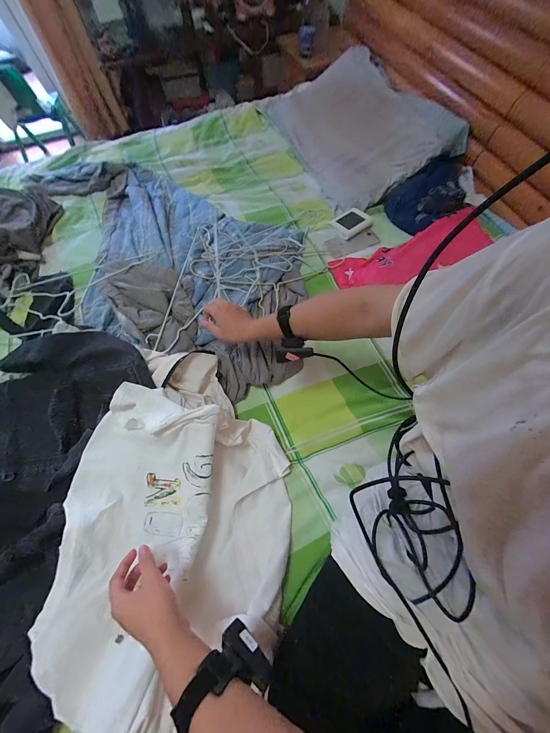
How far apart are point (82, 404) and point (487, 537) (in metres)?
0.68

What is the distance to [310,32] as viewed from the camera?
1.00m

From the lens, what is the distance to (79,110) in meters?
1.57

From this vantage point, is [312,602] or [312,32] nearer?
[312,602]

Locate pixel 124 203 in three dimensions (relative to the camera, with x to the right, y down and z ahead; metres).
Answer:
(-0.495, -0.534, 0.905)

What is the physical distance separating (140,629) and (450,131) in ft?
3.88

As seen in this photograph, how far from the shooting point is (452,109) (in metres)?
0.67

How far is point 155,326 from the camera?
67.3 cm

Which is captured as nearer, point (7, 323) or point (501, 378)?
point (501, 378)

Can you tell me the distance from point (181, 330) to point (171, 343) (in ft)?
0.13

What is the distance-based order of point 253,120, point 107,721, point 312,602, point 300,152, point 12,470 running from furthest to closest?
point 253,120 → point 300,152 → point 12,470 → point 312,602 → point 107,721

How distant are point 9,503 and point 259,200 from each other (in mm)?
1000

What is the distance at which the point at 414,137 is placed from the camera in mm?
741

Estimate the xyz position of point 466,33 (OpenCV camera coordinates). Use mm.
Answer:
(466, -810, 672)

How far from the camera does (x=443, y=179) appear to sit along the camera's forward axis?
2.526 feet

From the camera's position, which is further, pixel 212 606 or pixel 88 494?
pixel 88 494

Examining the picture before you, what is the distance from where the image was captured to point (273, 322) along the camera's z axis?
52.9 cm

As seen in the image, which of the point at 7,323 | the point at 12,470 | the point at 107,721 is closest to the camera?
the point at 107,721

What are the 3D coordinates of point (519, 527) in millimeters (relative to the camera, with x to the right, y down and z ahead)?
(209, 137, 236)

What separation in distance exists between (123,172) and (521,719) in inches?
58.03

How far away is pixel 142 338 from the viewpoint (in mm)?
664

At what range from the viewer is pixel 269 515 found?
54.5 cm

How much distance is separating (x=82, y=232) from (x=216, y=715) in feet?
3.70
